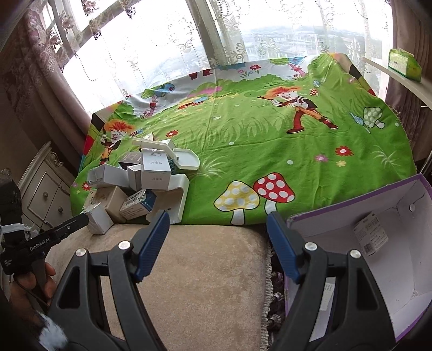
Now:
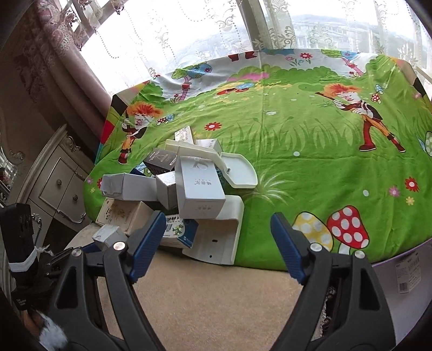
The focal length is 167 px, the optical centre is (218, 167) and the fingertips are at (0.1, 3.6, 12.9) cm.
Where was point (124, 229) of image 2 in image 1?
[104, 205]
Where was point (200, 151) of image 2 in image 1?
[155, 144]
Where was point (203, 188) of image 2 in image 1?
[156, 165]
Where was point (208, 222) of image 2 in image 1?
[165, 197]
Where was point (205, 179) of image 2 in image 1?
[158, 161]
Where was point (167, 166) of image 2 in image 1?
[135, 162]
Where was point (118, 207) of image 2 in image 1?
[100, 193]
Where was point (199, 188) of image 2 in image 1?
[153, 165]
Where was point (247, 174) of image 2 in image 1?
[192, 160]
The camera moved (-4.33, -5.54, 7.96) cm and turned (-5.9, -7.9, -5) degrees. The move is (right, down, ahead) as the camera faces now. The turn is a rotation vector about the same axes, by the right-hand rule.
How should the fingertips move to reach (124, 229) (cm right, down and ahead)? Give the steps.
Match in image 1: (104, 205)
Lens distortion: too large to triangulate
Depth ~ 18.2 cm
Right of the camera ~ -12.3 cm
Down from the camera ~ 8.1 cm
Offset = (right, down, depth) - fingertips = (-12.3, 8.1, 18.2) - (0.1, 3.6, 12.9) = (-12.4, 4.5, 5.3) cm
Between the fingers? no
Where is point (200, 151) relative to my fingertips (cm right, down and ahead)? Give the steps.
Match in image 1: (155, 144)
Lens distortion: too large to triangulate
Depth ~ 19.0 cm
Right of the camera = (x - centre x) * depth / focal length = (200 - 218) * 19.0 / 167 = -2.0 cm
Down from the camera = (y - centre y) * depth / focal length = (151 - 167) * 19.0 / 167 = -1.8 cm
Offset = (right, down, depth) - fingertips = (-2.0, -1.8, 19.0) - (0.1, 3.6, 12.9) = (-2.1, -5.4, 6.1) cm
Between the fingers? no
